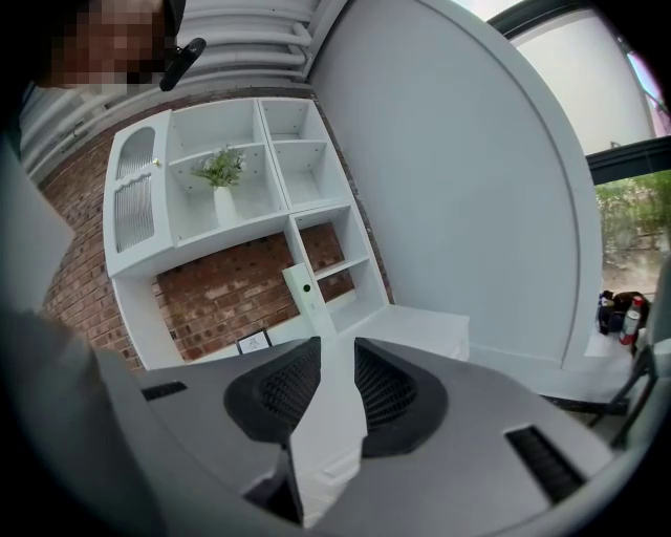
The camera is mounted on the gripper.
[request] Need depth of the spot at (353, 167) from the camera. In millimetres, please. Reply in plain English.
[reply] From the viewpoint of this photo, the spot at (353, 167) is 1021 mm away.
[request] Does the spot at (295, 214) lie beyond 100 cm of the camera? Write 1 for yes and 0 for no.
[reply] 0
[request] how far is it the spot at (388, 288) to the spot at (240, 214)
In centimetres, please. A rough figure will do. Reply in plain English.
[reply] distance from the spot at (388, 288) to the spot at (240, 214) is roughly 104 cm
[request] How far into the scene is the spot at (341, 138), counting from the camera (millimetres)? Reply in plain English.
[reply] From the viewpoint of this photo, the spot at (341, 138) is 1006 mm away.
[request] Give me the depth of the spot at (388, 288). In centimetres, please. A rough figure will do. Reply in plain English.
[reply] The z-distance from the camera to the spot at (388, 288) is 113 cm.
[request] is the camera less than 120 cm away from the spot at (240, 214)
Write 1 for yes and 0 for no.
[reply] 1
